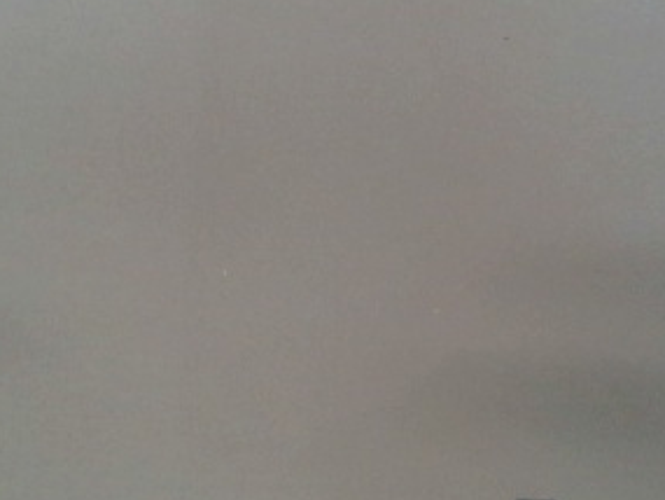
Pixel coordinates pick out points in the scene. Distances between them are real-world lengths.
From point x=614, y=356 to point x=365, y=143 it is 0.20 m.
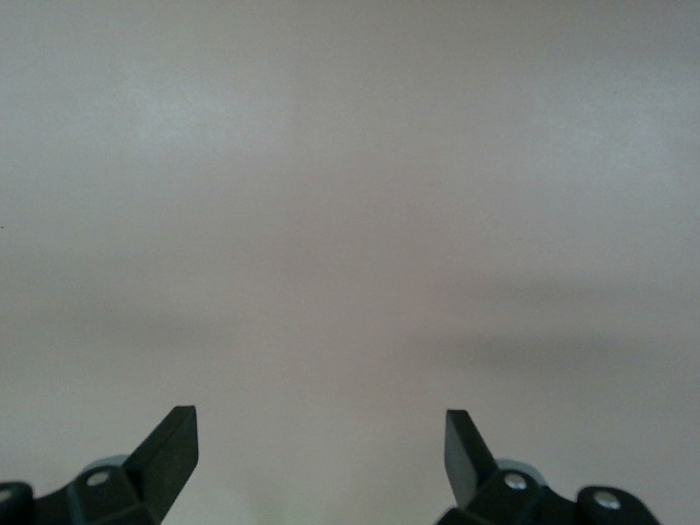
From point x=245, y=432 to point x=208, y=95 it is 0.45 m.
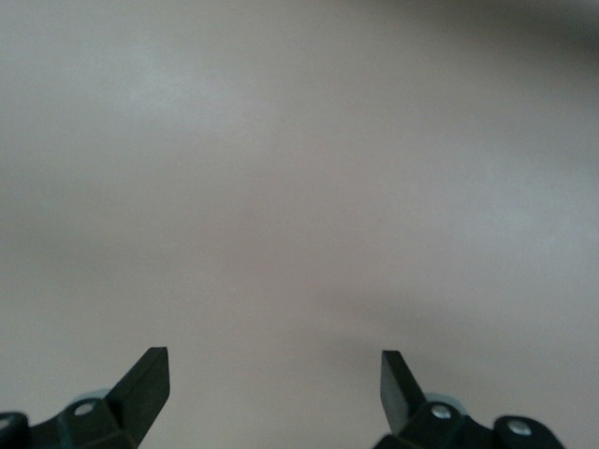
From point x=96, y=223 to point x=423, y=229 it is 0.44 m.
